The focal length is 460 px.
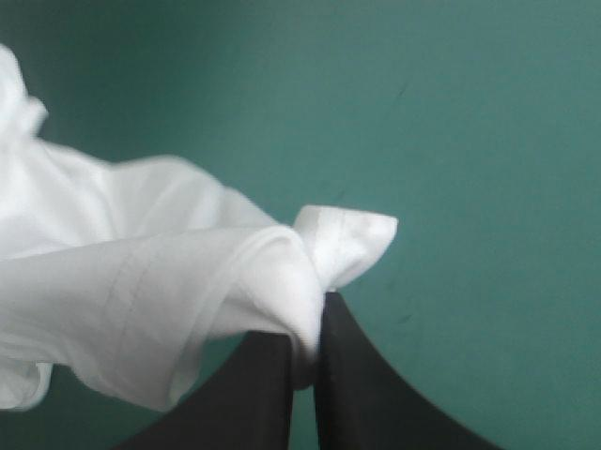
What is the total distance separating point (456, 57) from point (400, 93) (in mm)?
48

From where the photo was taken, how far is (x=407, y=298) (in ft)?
1.028

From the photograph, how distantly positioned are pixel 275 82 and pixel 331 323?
234mm

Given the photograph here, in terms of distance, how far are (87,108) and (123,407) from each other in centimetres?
18.3

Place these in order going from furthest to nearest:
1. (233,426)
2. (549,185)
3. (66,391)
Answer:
1. (549,185)
2. (66,391)
3. (233,426)

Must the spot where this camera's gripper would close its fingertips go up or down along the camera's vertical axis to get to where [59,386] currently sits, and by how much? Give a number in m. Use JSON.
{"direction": "down", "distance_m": 0.077}

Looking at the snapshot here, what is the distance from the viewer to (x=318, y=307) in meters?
0.106

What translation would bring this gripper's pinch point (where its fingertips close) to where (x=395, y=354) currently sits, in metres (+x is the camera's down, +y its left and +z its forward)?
(0.068, -0.063, 0.187)

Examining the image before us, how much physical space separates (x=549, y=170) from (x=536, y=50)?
0.282 feet

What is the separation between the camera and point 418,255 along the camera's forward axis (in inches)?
12.47

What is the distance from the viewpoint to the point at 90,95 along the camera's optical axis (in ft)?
0.948

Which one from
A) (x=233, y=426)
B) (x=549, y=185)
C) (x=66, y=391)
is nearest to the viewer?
(x=233, y=426)

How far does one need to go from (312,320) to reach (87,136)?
0.238m

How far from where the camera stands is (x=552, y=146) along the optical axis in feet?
1.095

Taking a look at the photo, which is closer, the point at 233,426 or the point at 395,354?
the point at 233,426

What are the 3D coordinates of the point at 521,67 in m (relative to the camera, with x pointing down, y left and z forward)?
(-0.096, -0.157, 0.331)

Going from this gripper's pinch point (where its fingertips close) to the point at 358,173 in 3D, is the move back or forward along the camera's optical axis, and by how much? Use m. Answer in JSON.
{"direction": "forward", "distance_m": 0.191}

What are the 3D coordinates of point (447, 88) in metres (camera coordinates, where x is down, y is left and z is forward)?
(-0.080, -0.103, 0.324)

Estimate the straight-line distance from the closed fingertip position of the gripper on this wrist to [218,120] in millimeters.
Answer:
205

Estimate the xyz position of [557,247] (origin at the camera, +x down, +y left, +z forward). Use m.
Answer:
(0.031, -0.183, 0.332)

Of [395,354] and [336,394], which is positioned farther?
[395,354]

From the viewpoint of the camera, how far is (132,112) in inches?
11.51

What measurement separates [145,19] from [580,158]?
31.4cm

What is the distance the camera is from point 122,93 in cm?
29.2

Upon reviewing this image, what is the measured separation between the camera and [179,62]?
29.7cm

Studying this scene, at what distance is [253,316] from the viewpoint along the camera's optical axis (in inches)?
4.12
